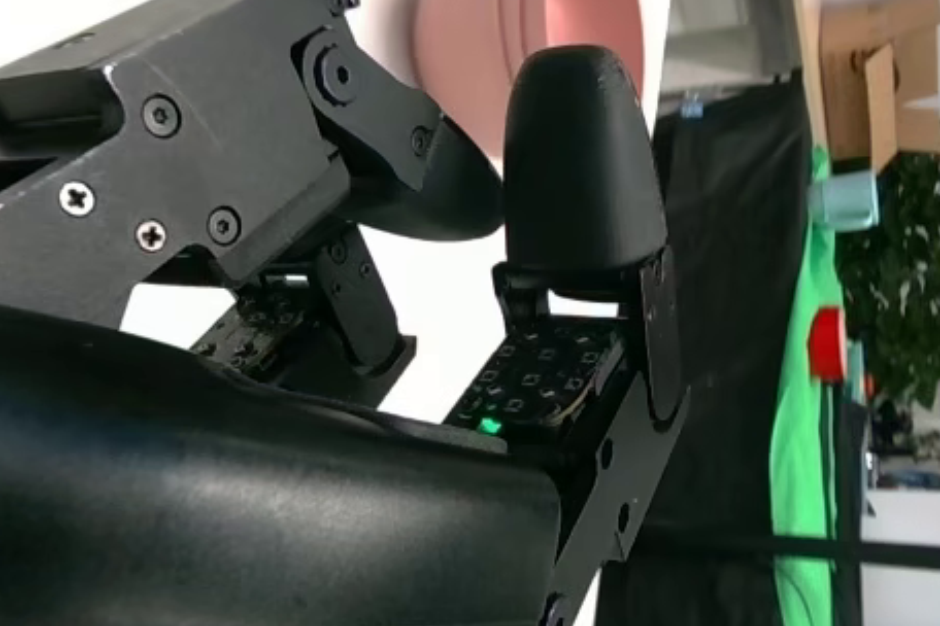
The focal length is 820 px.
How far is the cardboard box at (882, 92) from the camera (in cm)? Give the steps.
Real size ≈ 45.0 cm
Edges: (881, 1), (884, 168)
Size in the image = √((884 − 881)² + (168 − 1)²) = 167 px
Distance = focal length × real size / size in the image = 820 × 45.0 / 167 = 221.0 cm
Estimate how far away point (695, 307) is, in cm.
103.1
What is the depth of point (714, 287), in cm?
103.9
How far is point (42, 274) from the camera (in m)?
0.072
